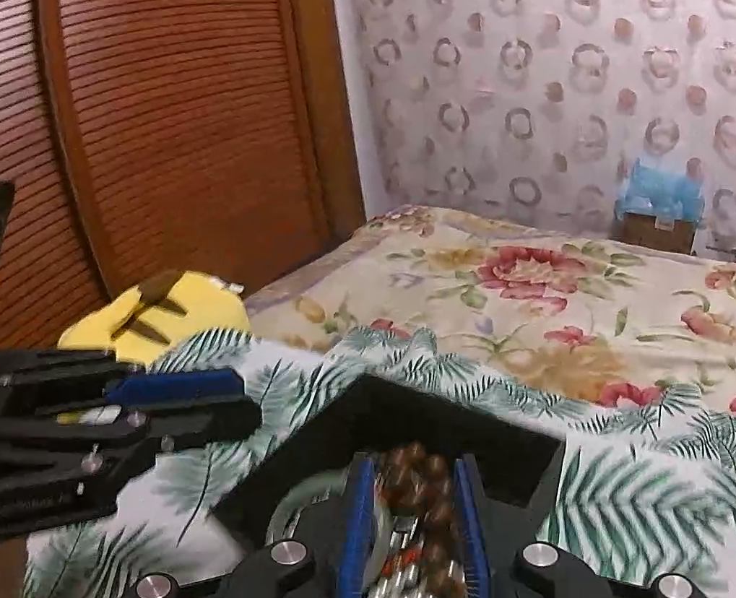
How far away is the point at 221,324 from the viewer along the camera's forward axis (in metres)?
0.729

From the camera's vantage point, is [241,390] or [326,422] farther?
[326,422]

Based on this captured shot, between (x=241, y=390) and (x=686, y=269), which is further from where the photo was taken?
(x=686, y=269)

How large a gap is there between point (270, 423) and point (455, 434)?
155 millimetres

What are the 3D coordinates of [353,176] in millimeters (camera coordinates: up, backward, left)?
(648, -2296, 84)

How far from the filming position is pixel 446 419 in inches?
9.11

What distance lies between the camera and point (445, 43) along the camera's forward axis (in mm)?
1809

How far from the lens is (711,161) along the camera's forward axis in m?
1.378

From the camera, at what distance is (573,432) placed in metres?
0.254

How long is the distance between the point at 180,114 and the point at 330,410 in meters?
0.954

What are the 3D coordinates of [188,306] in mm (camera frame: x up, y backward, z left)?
(-6, -720, 308)

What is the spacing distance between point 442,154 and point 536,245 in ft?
3.499

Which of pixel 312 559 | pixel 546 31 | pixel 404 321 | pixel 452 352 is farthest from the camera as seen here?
pixel 546 31

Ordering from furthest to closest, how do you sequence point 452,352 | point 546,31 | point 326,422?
point 546,31 → point 452,352 → point 326,422

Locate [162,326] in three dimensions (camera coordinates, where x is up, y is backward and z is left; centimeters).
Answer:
(-3.7, -69.2, 34.7)

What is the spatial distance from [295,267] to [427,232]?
0.409m

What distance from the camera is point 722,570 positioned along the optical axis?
0.464ft

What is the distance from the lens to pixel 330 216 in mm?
1461

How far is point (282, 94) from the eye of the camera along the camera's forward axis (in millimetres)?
1182

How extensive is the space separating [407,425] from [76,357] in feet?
0.602

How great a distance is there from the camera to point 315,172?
134.6 centimetres

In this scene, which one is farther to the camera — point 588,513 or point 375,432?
point 375,432

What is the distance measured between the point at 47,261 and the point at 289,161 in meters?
0.734
